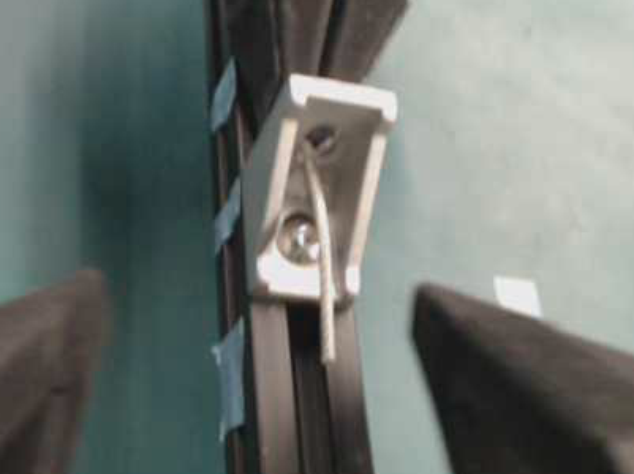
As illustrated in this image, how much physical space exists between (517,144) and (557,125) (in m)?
0.016

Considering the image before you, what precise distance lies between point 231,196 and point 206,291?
0.030m

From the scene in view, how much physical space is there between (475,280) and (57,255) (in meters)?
0.098

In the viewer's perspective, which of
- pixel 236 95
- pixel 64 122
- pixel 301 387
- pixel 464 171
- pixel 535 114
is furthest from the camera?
pixel 535 114

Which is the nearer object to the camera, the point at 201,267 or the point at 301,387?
the point at 301,387

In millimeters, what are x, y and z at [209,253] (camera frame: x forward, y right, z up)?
(218, -23, -4)

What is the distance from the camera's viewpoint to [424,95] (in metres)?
0.270

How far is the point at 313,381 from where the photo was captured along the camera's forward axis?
172mm

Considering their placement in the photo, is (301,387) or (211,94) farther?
(211,94)

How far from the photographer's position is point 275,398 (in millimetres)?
164

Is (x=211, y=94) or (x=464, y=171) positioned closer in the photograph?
(x=211, y=94)

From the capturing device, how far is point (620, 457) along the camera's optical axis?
0.305ft

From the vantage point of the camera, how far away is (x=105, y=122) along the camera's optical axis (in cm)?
22.8

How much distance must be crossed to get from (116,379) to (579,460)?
11.4cm

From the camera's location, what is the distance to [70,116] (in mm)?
226

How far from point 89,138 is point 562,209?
0.121 meters

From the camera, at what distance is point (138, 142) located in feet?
0.748

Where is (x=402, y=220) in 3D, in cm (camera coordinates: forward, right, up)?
(24.3, 2.0, 0.4)

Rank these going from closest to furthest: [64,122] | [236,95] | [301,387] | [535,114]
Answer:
1. [301,387]
2. [236,95]
3. [64,122]
4. [535,114]

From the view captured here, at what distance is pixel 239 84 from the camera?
0.654 feet

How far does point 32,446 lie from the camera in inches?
5.39

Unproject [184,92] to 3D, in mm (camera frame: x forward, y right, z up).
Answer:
(241, -32, 35)
